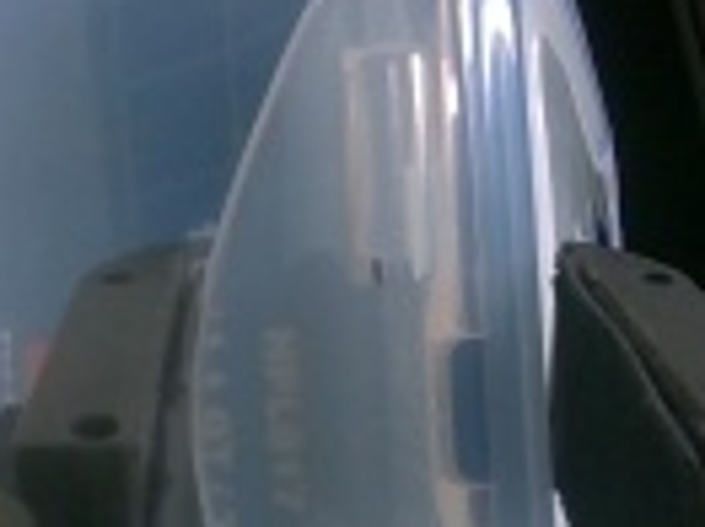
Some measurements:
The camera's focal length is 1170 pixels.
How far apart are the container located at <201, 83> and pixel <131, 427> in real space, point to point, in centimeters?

5cm

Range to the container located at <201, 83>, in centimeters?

12cm

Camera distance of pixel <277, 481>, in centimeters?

10cm

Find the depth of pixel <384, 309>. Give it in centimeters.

9cm

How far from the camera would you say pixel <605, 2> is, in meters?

1.32m

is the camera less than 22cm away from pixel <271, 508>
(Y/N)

Y

